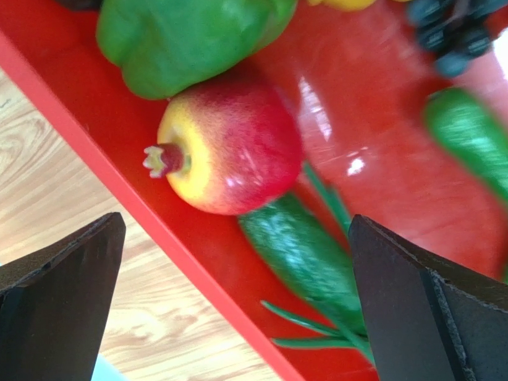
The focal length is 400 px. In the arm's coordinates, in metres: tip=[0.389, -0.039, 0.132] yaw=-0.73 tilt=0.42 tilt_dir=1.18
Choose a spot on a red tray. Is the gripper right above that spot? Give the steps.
Red tray: pixel (117, 180)
Going straight down, the gripper lands at: (251, 172)
Error right in the picture ≈ -0.066 m
Error up in the picture ≈ -0.008 m
Picture right, in the arm's axes = (cos(yaw), sin(yaw)) = (cos(-0.73), sin(-0.73)) = (0.745, -0.667)
Picture up, in the arm's axes = (-sin(yaw), cos(yaw)) = (0.667, 0.745)
Move = error right × picture right + error up × picture up = -0.066 × (0.745, -0.667) + (-0.008) × (0.667, 0.745) = (-0.055, 0.038) m
Goal = tip + move = (0.389, -0.039) + (-0.055, 0.038) = (0.334, -0.001) m
Length of the move = √((-0.055)² + 0.038²) = 0.067 m
Lined up (within 0.02 m)? 0.067 ≥ 0.02, so no
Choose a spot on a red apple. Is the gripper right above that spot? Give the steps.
Red apple: pixel (238, 147)
Going straight down, the gripper lands at: (251, 172)
Error right in the picture ≈ -0.006 m
Error up in the picture ≈ 0.012 m
Picture right, in the arm's axes = (cos(yaw), sin(yaw)) = (cos(-0.73), sin(-0.73)) = (0.745, -0.667)
Picture up, in the arm's axes = (-sin(yaw), cos(yaw)) = (0.667, 0.745)
Move = error right × picture right + error up × picture up = -0.006 × (0.745, -0.667) + 0.012 × (0.667, 0.745) = (0.004, 0.013) m
Goal = tip + move = (0.389, -0.039) + (0.004, 0.013) = (0.393, -0.026) m
Length of the move = √(0.004² + 0.013²) = 0.014 m
Lined up (within 0.02 m)? 0.014 < 0.02, so yes
